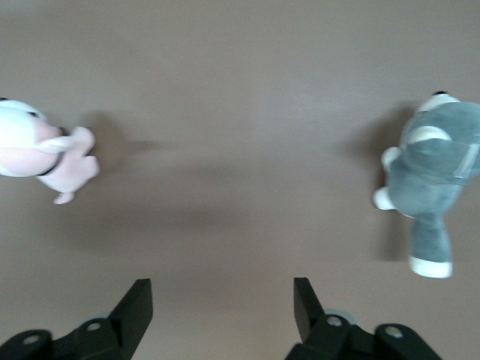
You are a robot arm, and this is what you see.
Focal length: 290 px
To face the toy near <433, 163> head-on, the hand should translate 26.4cm right and 5.8cm up.
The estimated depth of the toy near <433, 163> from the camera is 37.7cm.
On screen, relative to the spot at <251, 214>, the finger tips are lower.
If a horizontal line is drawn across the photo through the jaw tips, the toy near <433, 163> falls above it.
